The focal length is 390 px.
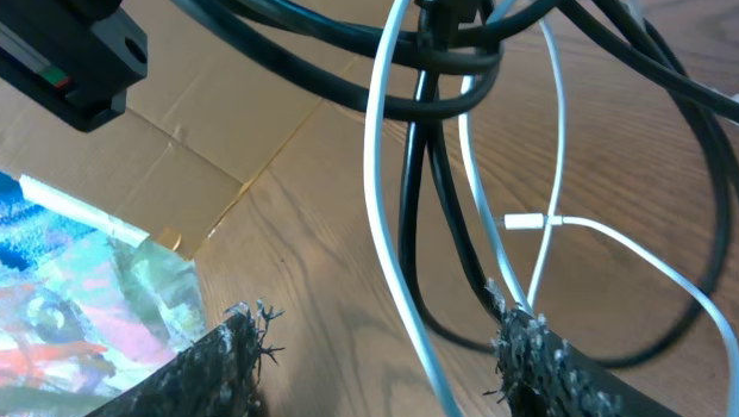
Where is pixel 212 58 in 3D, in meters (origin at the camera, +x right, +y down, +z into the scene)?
(-0.299, -0.284, 0.730)

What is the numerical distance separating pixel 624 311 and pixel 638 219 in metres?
0.079

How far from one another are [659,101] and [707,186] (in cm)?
10.2

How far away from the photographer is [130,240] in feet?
2.627

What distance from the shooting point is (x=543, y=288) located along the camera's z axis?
0.337m

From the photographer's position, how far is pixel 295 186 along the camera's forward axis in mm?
724

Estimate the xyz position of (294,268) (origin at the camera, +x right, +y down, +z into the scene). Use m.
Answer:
(-0.115, 0.092, 0.591)

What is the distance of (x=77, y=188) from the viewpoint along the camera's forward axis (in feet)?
2.364

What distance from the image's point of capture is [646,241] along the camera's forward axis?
30.5cm

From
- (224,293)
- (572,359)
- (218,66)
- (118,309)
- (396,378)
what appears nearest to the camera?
(572,359)

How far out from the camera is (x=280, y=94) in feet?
2.661

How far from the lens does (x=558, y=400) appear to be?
64mm

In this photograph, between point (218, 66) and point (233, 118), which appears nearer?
point (218, 66)

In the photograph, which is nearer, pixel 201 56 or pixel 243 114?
pixel 201 56

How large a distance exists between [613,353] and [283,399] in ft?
1.182

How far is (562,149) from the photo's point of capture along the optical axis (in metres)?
0.392

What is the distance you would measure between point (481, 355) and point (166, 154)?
69.9 centimetres
